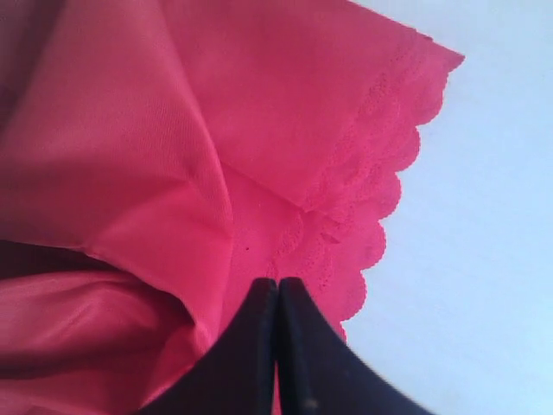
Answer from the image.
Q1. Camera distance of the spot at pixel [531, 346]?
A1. 11.5 in from the camera.

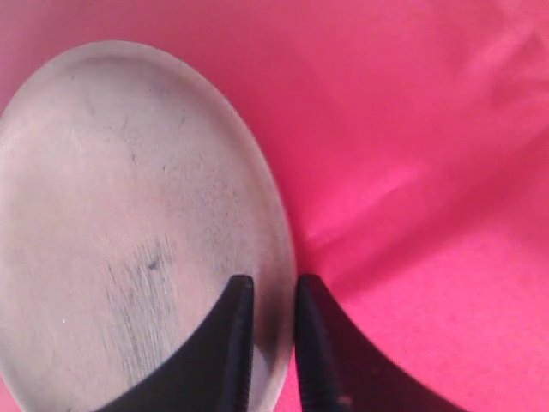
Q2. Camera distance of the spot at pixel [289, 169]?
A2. 4.5 in from the camera.

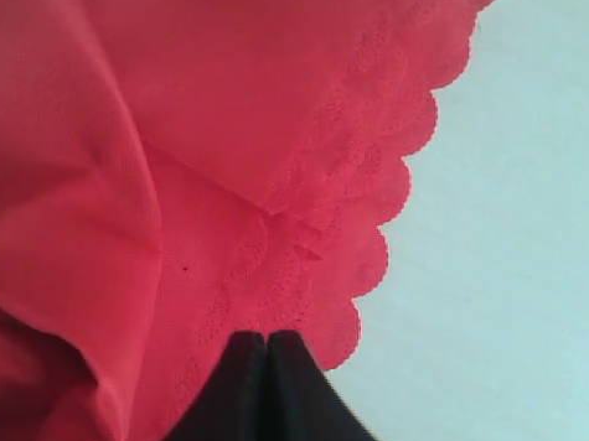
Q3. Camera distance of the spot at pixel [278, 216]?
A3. 11.1 in from the camera.

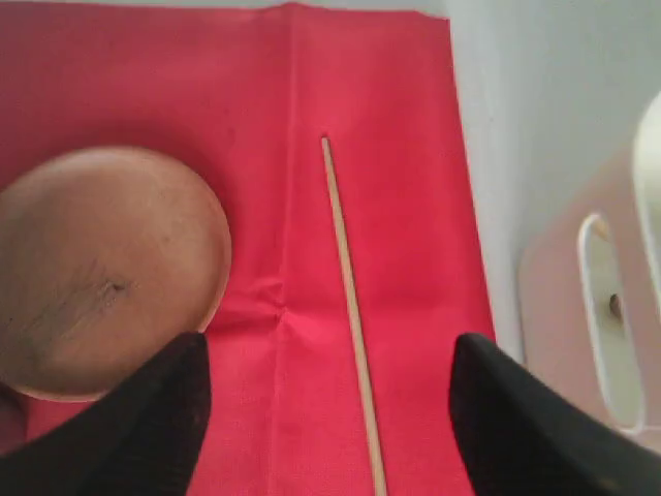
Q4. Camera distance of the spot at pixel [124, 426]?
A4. 3.0 in from the camera.

